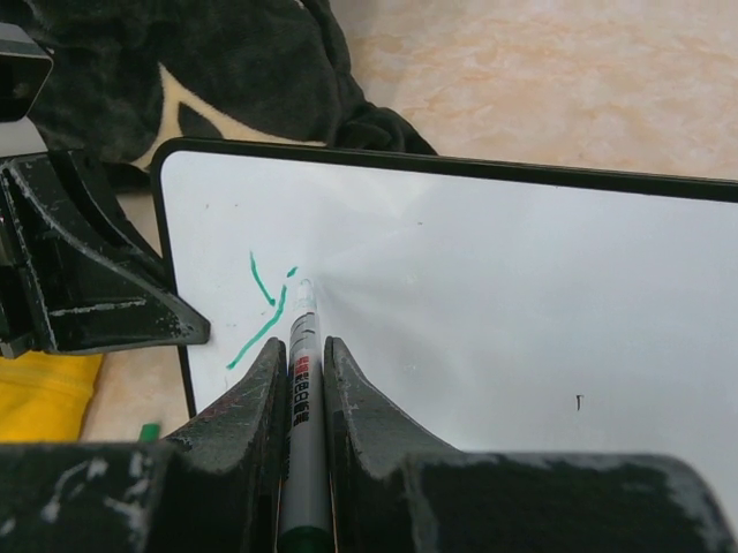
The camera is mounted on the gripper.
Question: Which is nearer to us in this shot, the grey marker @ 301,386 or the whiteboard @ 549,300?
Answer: grey marker

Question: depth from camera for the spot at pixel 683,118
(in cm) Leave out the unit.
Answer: 40.6

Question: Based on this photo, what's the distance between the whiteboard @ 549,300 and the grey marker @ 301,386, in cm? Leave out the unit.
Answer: 9.6

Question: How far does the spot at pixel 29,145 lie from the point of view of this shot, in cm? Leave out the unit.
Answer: 23.8

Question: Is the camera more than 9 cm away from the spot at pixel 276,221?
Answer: yes

